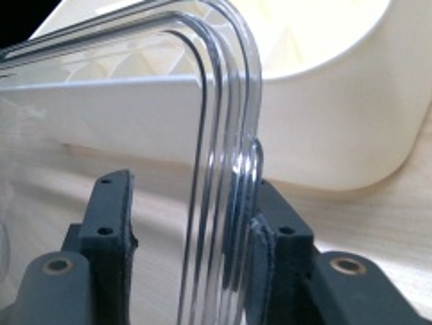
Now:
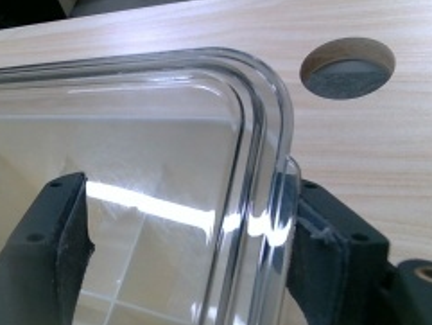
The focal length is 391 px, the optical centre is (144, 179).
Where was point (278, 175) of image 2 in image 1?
moved
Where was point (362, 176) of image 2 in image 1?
out of view
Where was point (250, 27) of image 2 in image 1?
out of view
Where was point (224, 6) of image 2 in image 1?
out of view
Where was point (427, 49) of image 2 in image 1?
out of view
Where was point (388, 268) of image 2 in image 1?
on the gripper
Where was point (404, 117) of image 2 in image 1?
out of view
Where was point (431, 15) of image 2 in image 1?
out of view
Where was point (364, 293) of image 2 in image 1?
on the gripper
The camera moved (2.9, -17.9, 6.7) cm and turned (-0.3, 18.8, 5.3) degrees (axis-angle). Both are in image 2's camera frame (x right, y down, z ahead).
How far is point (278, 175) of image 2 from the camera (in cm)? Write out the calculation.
In image 1: it moved, so can't triangulate
Depth by eye: about 9.1 cm
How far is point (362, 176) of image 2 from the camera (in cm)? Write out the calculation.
In image 1: out of view, so can't triangulate
Depth by eye: about 18.9 cm
